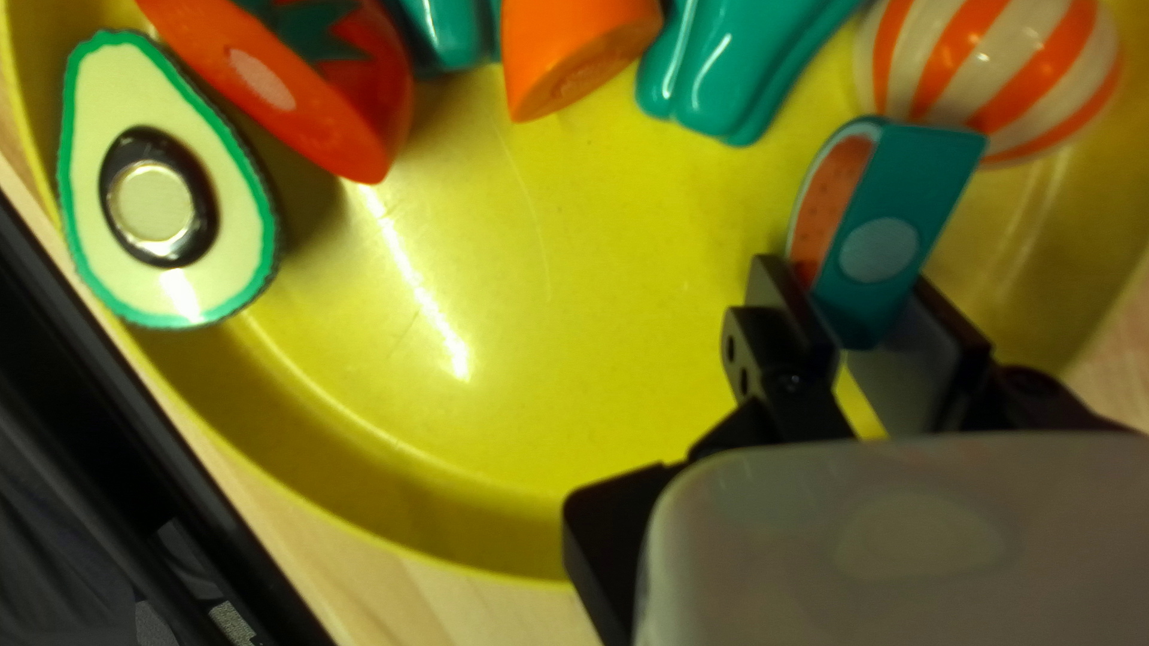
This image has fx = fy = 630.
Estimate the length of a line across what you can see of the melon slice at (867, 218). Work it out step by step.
Physical size ≈ 3.1 cm
Edges: (801, 184), (930, 250)
Size in the image = sqrt((930 - 801)^2 + (250 - 184)^2) = 145 px
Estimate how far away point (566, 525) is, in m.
0.095
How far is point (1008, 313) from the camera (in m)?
0.160
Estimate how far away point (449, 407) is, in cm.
18.8
